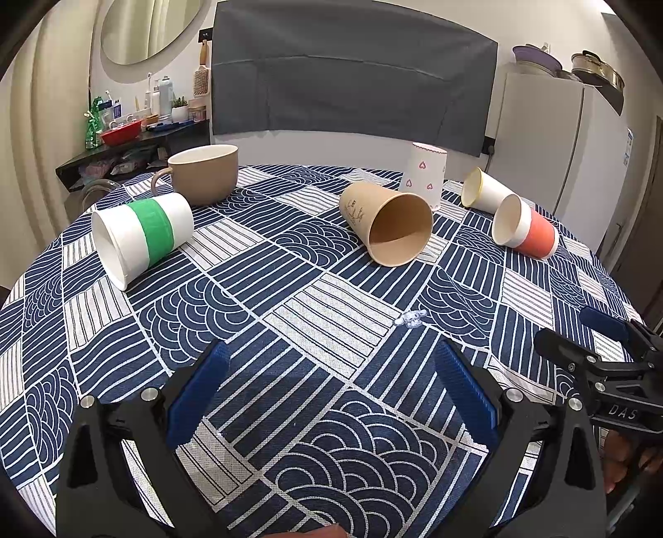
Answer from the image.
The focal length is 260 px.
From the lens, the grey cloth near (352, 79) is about 74.5 cm away.
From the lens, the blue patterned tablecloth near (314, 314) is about 18.1 cm away.
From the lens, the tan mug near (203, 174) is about 26.6 cm away.
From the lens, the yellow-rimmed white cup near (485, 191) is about 34.3 cm away.
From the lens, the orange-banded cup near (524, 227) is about 24.8 cm away.
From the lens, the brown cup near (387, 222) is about 26.2 cm away.
